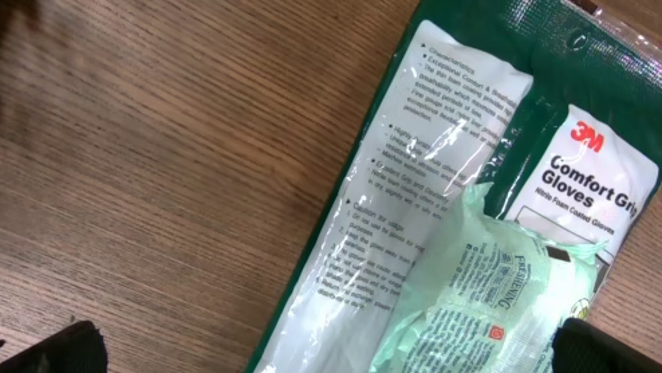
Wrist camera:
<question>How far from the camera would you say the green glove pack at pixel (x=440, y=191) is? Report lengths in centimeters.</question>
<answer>Maybe 18.2 cm.</answer>
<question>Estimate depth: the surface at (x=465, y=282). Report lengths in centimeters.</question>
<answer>Estimated at 14.9 cm.</answer>
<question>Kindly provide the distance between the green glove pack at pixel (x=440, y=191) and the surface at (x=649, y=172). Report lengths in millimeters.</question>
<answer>Best guess: 98 mm.</answer>
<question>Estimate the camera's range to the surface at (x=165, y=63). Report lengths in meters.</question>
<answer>0.171 m.</answer>
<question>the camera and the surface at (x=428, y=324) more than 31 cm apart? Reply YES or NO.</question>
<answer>NO</answer>
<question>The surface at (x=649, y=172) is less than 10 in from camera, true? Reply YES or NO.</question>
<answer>YES</answer>
